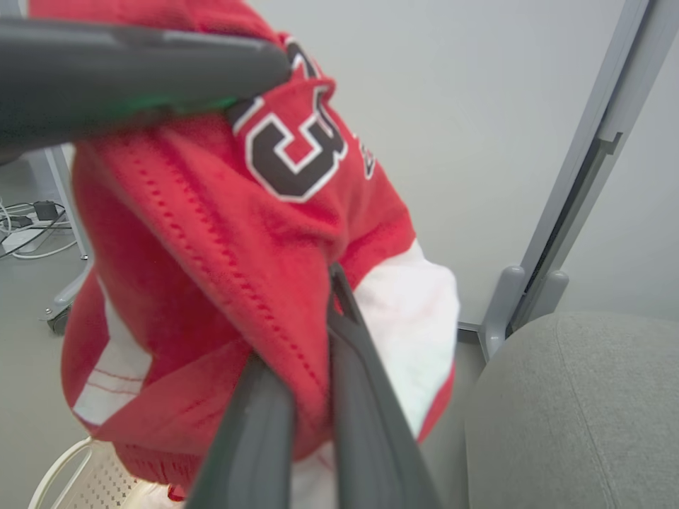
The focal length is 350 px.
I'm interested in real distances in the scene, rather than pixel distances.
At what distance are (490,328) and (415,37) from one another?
22.41 inches

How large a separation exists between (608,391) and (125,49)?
0.418 meters

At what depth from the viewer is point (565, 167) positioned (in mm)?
560

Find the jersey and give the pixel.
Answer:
[263,213]

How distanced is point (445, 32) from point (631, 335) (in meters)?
0.443

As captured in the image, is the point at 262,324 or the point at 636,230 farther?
the point at 636,230

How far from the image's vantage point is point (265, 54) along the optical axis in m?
0.060

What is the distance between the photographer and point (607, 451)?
278 millimetres

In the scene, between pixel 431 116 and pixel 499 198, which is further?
pixel 499 198

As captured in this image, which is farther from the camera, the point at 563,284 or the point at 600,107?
the point at 563,284

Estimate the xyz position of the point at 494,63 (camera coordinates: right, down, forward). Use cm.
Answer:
(22.1, -27.2, 49.6)

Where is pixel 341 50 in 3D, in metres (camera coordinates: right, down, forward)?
(0.003, -0.307, 0.512)

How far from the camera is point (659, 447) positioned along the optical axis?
10.61 inches

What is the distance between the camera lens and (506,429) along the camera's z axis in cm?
38.3

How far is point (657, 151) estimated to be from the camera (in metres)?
0.523

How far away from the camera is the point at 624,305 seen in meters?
0.677

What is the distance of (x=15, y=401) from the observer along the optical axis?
59.0 centimetres

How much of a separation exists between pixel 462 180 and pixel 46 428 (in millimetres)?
843
